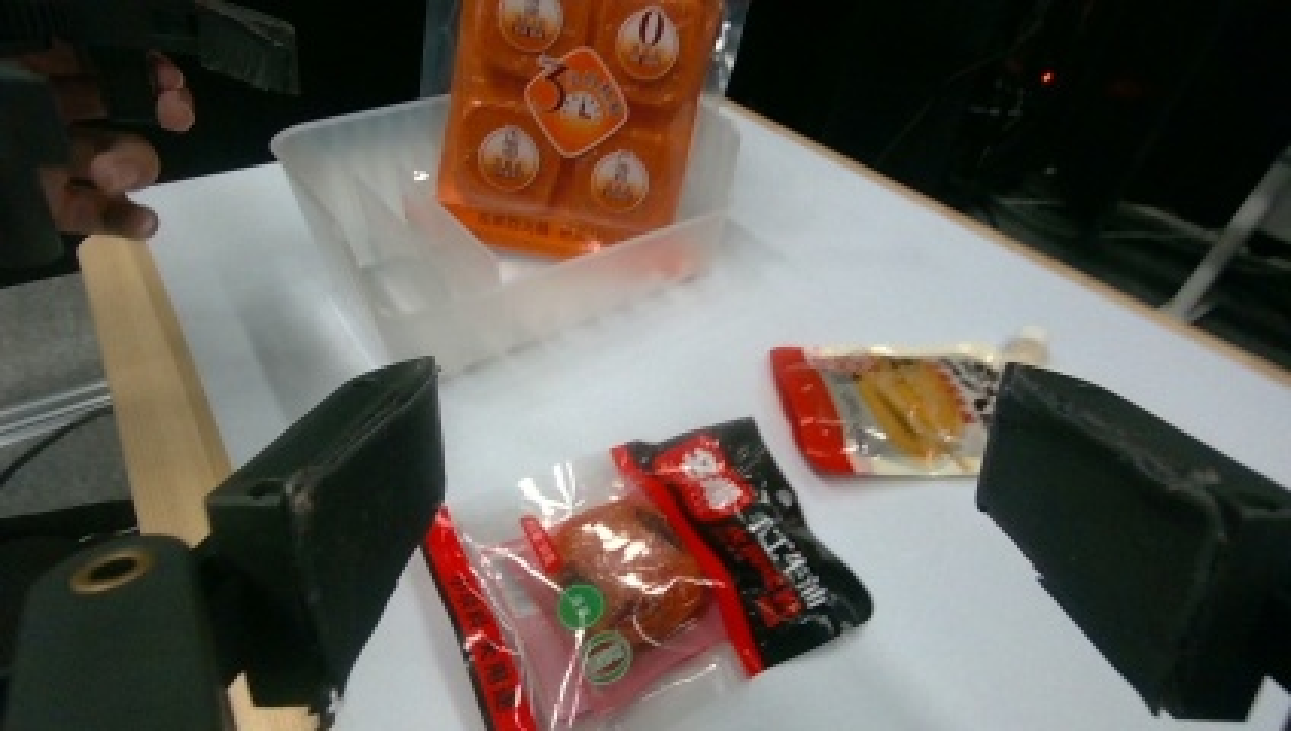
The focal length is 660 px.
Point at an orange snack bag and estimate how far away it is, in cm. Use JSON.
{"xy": [580, 71], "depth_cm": 38.7}
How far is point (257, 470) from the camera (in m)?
0.064
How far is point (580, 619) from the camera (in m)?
0.230
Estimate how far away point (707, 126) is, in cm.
40.8
